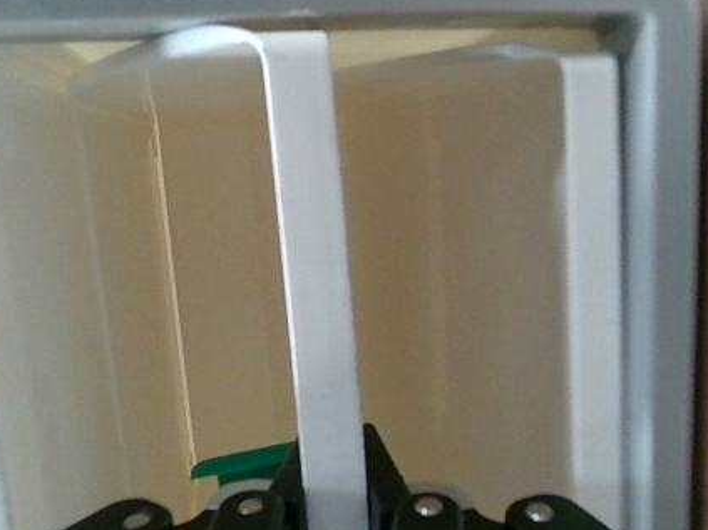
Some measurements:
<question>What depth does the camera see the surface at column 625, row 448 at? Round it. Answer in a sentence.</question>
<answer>That's 0.15 metres.</answer>
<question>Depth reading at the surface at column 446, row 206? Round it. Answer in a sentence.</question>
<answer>The camera is 0.23 metres from the surface at column 446, row 206.</answer>
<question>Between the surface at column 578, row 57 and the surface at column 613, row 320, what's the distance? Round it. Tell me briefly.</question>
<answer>Straight line: 0.06 metres.</answer>
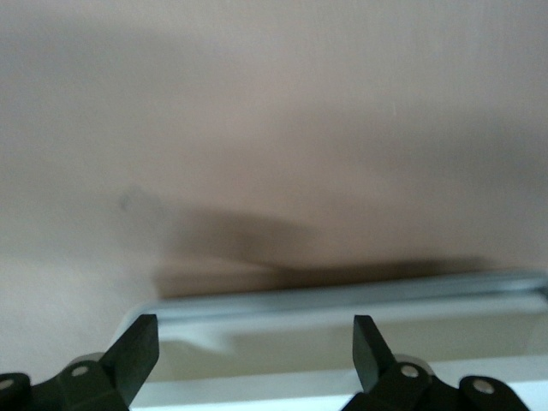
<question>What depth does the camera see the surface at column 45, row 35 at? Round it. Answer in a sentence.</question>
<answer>That's 0.16 metres.</answer>
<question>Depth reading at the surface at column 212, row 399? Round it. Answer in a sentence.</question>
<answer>The camera is 0.18 metres from the surface at column 212, row 399.</answer>
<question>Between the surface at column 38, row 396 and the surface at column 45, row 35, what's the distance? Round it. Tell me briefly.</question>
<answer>Straight line: 0.15 metres.</answer>
